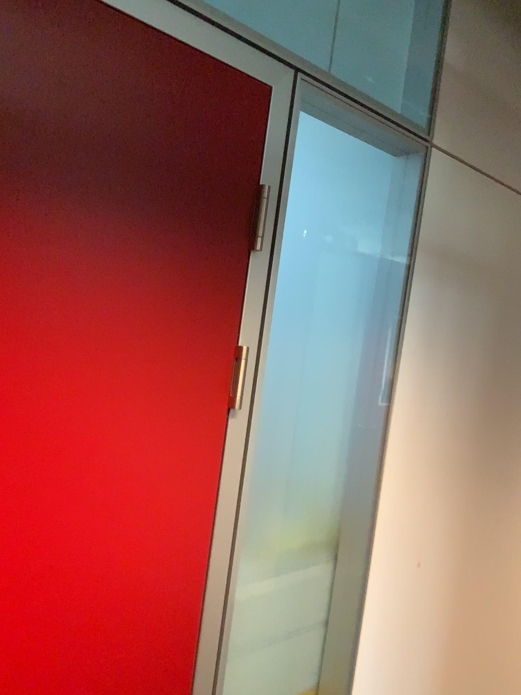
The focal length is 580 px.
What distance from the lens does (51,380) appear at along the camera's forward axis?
0.86m

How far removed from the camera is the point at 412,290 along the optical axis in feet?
4.83

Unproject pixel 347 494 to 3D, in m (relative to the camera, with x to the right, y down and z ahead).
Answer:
(0.23, 0.41, 1.52)

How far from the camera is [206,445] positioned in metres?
1.08

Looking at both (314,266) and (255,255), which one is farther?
(314,266)

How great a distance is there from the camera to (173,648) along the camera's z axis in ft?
3.56

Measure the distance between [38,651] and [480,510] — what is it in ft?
4.69

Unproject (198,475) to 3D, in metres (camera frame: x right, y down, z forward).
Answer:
(-0.11, 0.25, 1.08)

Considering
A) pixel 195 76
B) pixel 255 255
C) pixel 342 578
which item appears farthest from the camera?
pixel 342 578

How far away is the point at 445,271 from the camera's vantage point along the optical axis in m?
1.55

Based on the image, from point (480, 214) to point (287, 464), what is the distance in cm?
90

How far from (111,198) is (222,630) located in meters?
0.87

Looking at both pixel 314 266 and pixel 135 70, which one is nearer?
pixel 135 70

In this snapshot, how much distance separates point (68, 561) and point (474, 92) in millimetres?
1513

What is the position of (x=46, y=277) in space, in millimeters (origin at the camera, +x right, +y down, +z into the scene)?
(-309, -91, 837)

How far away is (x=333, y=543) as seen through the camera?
1.55m

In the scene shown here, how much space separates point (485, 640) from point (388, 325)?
1.30 metres

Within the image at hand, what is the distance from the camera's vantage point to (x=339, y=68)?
5.72 feet

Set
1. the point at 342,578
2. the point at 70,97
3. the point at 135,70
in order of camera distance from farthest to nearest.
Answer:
the point at 342,578
the point at 135,70
the point at 70,97

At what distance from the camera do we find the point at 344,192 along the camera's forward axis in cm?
141

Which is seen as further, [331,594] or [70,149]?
[331,594]

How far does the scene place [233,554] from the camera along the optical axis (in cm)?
116

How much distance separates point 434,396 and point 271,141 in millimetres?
852
